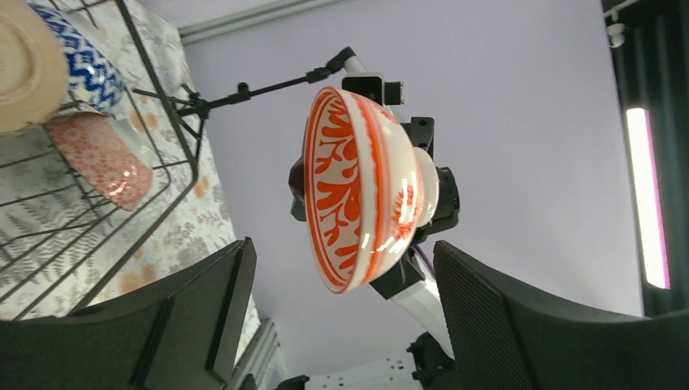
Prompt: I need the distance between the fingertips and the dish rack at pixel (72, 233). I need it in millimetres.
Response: Around 383 mm

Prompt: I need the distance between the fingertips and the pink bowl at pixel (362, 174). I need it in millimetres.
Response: Around 32 mm

